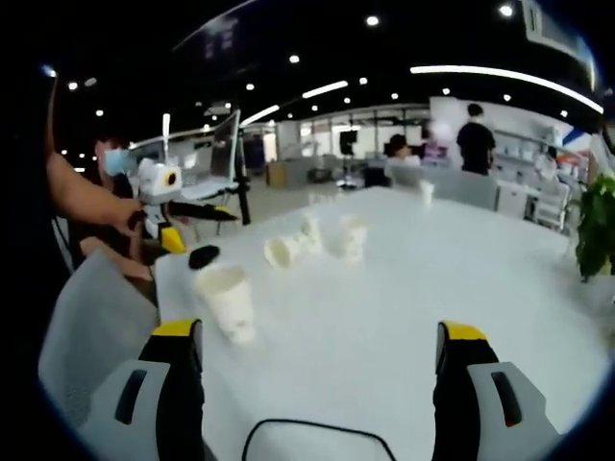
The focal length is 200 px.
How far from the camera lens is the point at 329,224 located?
2.116 feet

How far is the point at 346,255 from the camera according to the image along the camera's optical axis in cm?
44.1

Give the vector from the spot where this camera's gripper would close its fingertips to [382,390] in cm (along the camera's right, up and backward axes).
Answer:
(6.2, -11.8, -3.8)

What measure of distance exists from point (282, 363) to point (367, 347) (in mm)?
111

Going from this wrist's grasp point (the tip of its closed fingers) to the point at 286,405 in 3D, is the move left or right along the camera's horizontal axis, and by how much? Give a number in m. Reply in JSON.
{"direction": "left", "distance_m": 0.043}

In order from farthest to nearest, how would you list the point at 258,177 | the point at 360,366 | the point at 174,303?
the point at 258,177, the point at 174,303, the point at 360,366

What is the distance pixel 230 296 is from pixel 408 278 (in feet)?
1.027

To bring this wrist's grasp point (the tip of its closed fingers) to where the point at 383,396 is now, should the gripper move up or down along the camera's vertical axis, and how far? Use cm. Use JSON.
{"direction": "down", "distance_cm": 12.1}

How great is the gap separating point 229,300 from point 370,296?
225mm

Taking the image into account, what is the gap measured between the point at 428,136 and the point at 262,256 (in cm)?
303.5

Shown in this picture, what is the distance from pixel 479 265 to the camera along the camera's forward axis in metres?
0.355

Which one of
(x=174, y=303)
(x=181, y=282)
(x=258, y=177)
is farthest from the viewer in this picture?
(x=258, y=177)

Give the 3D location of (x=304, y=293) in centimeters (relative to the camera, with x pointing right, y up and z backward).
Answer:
(-2.2, -10.4, -34.2)

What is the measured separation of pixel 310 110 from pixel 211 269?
6.031 m

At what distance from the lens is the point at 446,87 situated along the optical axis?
2918 millimetres

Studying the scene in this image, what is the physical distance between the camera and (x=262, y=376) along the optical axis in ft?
0.628

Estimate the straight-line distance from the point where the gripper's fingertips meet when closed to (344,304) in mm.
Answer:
194

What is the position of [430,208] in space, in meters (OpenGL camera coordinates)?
(0.484, 0.105, -0.761)

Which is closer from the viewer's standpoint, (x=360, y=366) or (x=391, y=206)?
(x=360, y=366)

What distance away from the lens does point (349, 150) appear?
444.5 cm

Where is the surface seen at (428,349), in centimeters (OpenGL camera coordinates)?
(14.6, -15.2, -20.5)

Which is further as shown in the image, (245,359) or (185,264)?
(185,264)

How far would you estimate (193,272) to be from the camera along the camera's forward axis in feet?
1.347

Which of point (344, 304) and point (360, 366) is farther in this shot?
point (344, 304)

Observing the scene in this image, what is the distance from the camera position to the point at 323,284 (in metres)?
0.362

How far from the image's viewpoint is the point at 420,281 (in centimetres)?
34.1

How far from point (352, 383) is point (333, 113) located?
614.1 centimetres
